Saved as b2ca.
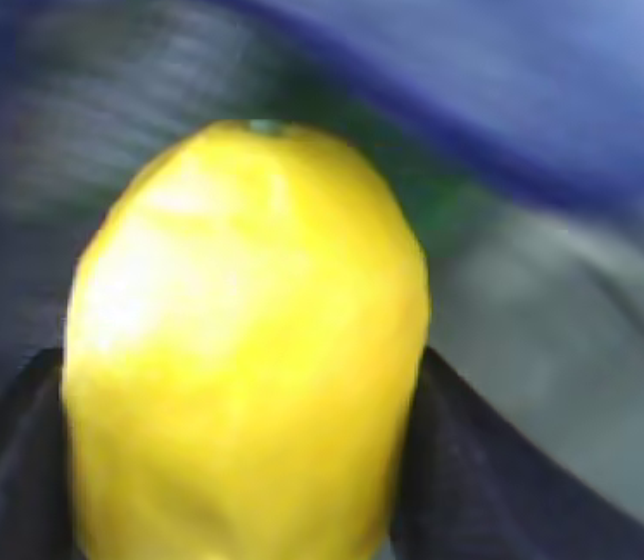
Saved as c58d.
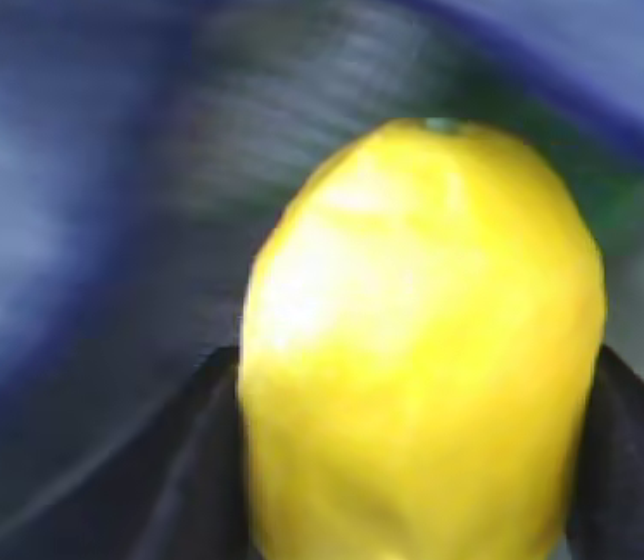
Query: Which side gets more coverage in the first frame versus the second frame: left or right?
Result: right
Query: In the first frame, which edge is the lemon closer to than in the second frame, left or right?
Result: left
